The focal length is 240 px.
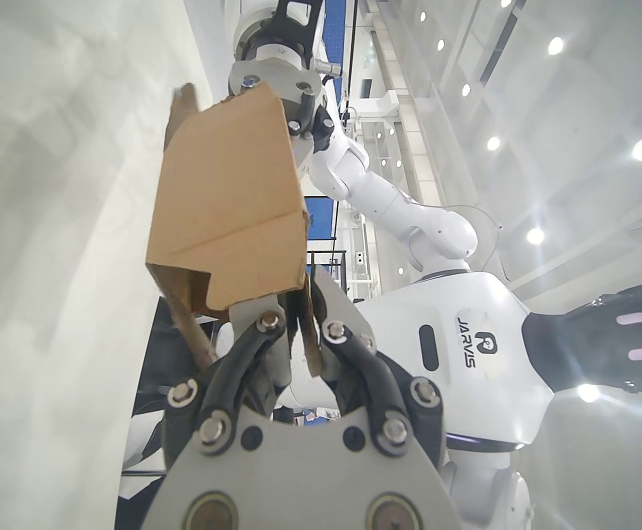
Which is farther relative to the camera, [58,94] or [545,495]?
[545,495]

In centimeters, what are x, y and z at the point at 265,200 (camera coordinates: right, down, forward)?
(-1.8, -2.9, 10.1)

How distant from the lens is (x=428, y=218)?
502 mm

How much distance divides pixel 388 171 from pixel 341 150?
6135 mm

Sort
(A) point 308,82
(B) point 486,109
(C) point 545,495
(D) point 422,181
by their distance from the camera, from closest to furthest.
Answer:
1. (A) point 308,82
2. (C) point 545,495
3. (B) point 486,109
4. (D) point 422,181

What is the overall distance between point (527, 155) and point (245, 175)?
16.319 ft

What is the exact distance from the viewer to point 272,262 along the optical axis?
3.60 inches

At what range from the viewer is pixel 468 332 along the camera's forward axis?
1.132 ft

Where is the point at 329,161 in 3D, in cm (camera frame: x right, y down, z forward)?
(4.4, -20.8, 46.1)

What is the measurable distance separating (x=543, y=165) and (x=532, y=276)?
1.633 m

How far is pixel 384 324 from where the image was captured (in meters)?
0.426

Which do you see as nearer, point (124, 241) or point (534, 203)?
point (124, 241)

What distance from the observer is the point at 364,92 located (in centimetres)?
591.0

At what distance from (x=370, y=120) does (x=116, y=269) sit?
709.6 centimetres

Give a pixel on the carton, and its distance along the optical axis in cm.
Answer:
(226,200), 10.4 cm

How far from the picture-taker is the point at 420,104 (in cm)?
522.5

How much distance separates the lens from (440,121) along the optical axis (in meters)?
4.775

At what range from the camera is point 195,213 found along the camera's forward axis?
105 mm
